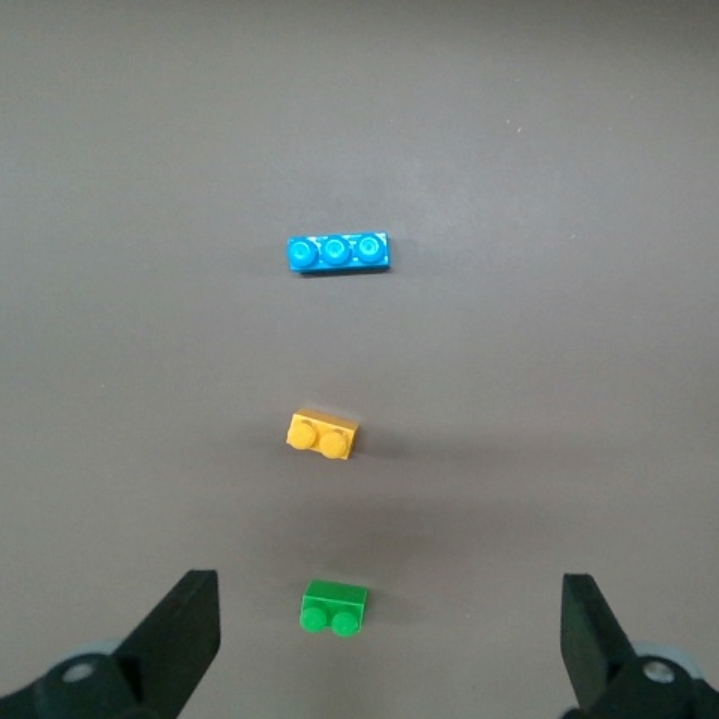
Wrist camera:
Confirm or deny: the green brick located at x=334, y=608 is wider than 3cm. Answer: yes
Range to the green brick located at x=334, y=608? Report lengths in cm. Tell me briefly. Answer: About 58.4cm from the camera.
Say the depth of the blue brick located at x=339, y=253. Report lengths in cm. Tell me briefly. Answer: The blue brick located at x=339, y=253 sits about 54.0cm away.
